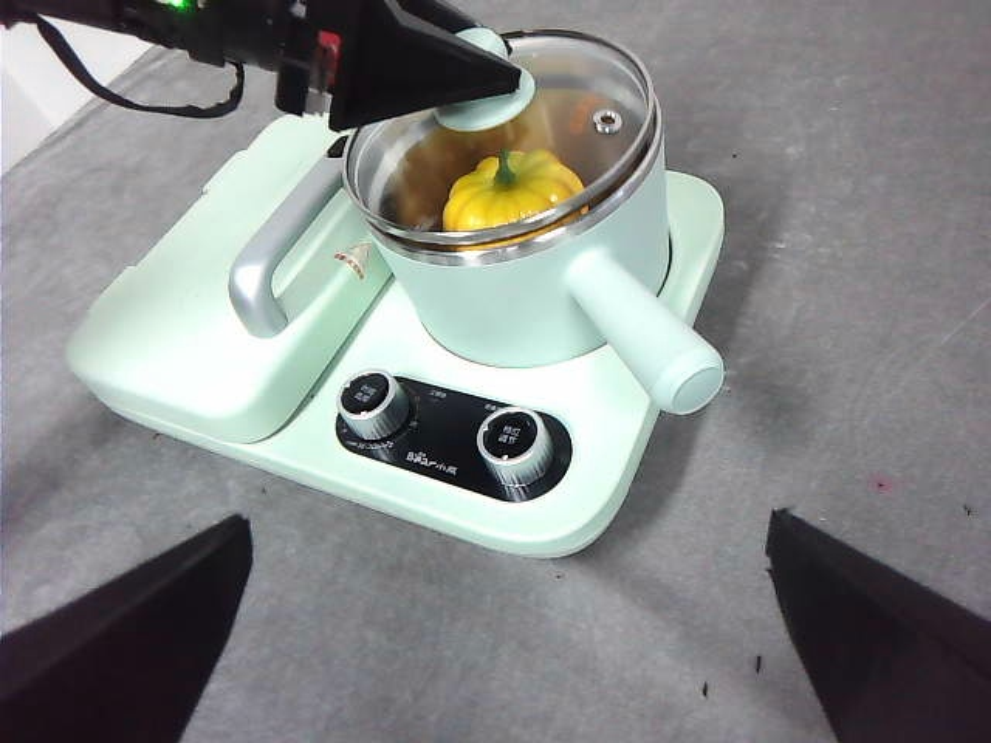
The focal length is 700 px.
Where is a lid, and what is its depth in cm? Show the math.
Location: (579, 85)
Opposite edges: (379, 228), (638, 61)
Apparent span = √((638 - 379)² + (228 - 61)²) = 308 px
Actual span ≈ 15.2 cm
Distance from the camera = focal length · actual span / apparent span = 700 · 15.2 / 308 = 34.5 cm
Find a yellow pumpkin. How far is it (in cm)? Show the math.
Location: (511, 186)
Opposite edges: (444, 209), (562, 165)
Apparent span = √((562 - 444)² + (209 - 165)²) = 126 px
Actual span ≈ 6.9 cm
Distance from the camera = focal length · actual span / apparent span = 700 · 6.9 / 126 = 38.3 cm
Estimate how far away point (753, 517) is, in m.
0.35
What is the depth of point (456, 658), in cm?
34.2
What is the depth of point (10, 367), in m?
0.58
